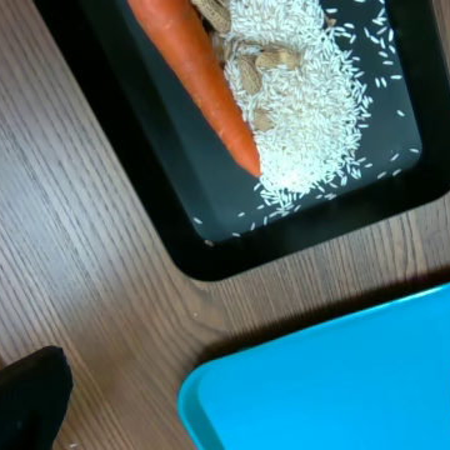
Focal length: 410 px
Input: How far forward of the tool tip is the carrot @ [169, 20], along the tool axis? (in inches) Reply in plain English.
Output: The approach depth from the fingertips to the carrot @ [169, 20] is about 6.7 in.
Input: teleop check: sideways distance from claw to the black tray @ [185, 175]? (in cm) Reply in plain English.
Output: The sideways correction needed to align the end effector with the black tray @ [185, 175] is 5.3 cm left.
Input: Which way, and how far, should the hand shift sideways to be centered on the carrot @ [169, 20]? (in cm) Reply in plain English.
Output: The off-center distance of the carrot @ [169, 20] from the gripper centerline is 5.0 cm left.
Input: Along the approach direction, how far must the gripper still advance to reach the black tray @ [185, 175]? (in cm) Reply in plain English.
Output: The approach-axis offset between the TCP and the black tray @ [185, 175] is 19.1 cm.
